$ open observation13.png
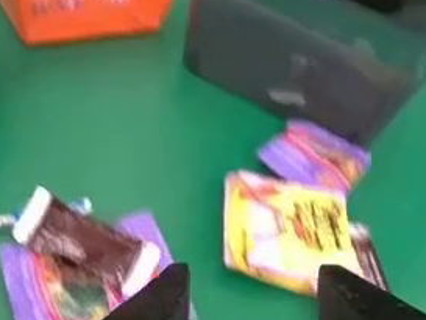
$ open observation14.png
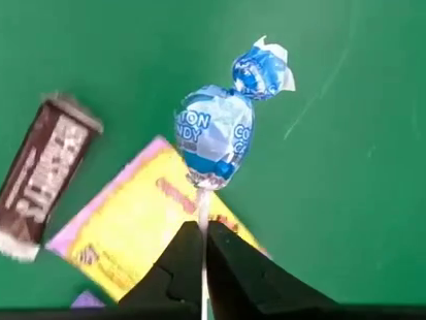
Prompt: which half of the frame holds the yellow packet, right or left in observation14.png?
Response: left

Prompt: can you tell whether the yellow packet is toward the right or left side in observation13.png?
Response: right

